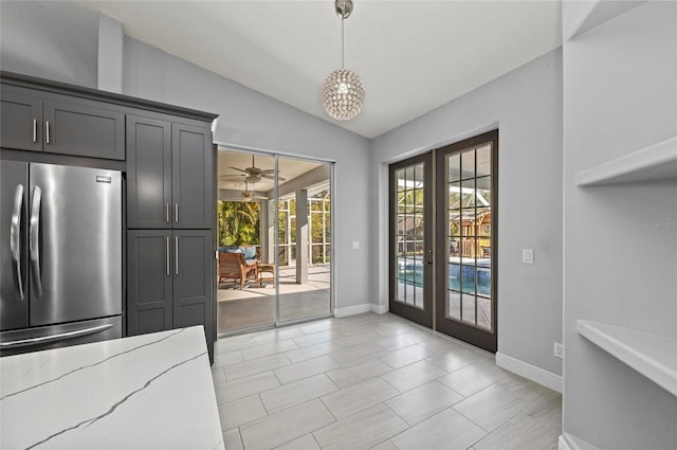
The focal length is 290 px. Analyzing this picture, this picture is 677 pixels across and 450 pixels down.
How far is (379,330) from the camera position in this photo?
361cm

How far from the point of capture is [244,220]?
3.75 metres

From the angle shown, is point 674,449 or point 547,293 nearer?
point 674,449

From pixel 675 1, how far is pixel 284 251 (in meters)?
3.75

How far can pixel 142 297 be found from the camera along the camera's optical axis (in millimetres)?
2322

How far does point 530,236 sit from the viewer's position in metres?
2.46

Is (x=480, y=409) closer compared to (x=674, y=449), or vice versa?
(x=674, y=449)

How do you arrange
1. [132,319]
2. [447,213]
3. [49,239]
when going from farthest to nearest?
[447,213] > [132,319] > [49,239]

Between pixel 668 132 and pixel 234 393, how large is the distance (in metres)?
2.90

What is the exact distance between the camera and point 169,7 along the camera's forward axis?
2447 mm

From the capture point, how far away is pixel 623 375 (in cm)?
119

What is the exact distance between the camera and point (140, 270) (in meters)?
2.32

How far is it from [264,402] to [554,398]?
218 cm

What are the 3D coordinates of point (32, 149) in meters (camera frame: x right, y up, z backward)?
(-2.13, 0.52, -1.98)

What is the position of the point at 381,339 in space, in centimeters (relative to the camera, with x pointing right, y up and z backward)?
(50, -134, -333)

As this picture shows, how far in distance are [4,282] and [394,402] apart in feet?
8.83

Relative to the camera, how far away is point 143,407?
64 cm

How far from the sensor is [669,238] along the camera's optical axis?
1061 millimetres

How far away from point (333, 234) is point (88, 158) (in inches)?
111

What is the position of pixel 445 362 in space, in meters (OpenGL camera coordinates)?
(1.03, -1.32, -2.73)

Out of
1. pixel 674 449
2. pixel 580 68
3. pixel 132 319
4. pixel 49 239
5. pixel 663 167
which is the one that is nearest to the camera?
pixel 663 167

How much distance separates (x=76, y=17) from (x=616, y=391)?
452cm

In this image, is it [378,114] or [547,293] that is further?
[378,114]
